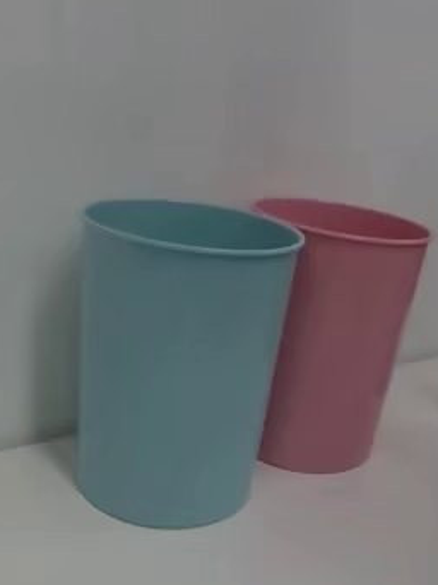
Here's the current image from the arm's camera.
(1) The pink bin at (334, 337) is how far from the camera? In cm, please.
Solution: 54.3 cm
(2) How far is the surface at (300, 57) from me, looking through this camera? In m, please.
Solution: 0.635 m
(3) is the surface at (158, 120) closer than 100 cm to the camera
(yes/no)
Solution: yes
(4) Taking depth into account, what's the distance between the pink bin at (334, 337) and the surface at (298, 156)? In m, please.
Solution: 0.202 m
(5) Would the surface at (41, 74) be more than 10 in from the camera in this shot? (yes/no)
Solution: yes
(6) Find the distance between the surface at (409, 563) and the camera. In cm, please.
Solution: 47.3 cm
